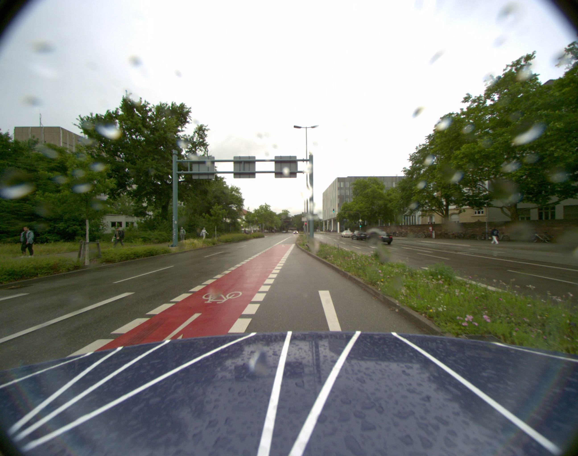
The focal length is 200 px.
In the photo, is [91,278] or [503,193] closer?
[91,278]

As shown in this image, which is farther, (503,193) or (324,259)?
(503,193)

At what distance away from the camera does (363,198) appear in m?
52.2

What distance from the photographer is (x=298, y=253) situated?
1382 centimetres

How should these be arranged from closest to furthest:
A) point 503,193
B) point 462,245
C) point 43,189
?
1. point 43,189
2. point 462,245
3. point 503,193

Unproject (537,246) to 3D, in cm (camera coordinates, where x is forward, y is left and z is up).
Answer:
(1685, -2052, -135)

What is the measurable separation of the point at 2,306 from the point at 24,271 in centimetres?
255

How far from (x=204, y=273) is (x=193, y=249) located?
10.1 m

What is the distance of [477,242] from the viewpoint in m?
21.8

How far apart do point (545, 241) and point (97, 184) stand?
34.5m

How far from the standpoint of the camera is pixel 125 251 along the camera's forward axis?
11.4m

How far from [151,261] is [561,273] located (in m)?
19.3

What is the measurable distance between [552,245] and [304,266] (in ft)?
77.9

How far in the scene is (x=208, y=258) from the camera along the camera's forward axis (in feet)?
40.7

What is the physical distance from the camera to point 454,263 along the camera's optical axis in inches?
386

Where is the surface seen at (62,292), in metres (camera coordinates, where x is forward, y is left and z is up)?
(5.97, 6.69, -1.84)

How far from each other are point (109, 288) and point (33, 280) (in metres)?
3.55

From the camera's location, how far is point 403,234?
3739cm

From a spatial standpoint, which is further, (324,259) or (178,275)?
(324,259)

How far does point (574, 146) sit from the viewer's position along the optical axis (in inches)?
567

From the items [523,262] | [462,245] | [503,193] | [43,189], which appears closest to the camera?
[523,262]

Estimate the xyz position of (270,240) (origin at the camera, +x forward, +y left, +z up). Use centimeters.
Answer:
(2954, 285, -154)

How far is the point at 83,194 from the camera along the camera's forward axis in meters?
9.04
